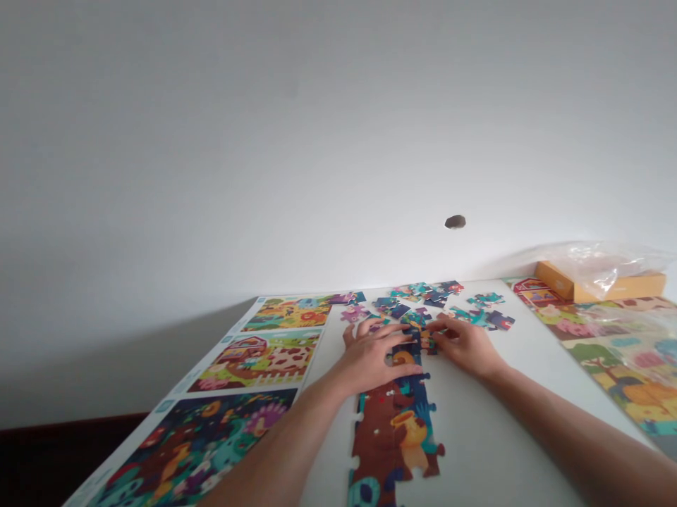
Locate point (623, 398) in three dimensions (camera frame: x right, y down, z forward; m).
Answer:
(0.351, 0.251, 0.178)

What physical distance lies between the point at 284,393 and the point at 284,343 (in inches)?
4.12

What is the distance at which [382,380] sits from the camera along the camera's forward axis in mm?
297

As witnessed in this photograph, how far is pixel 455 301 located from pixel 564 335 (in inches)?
8.25

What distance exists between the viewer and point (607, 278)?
0.850ft

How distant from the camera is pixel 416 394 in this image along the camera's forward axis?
0.284 metres

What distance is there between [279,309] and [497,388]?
17.49 inches

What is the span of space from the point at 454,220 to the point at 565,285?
0.304m

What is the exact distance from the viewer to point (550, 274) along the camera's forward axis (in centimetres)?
37.6

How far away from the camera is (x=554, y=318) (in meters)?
0.313

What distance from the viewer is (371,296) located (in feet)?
1.677

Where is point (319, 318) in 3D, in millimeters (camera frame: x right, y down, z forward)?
(-33, 171, 486)

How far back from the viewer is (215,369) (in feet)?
1.408

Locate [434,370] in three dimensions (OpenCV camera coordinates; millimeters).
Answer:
(139, 235, 308)

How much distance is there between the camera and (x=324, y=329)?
450 mm

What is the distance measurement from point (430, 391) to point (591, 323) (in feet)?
1.093

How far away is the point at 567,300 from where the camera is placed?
33.4cm

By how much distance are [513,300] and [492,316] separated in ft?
0.279
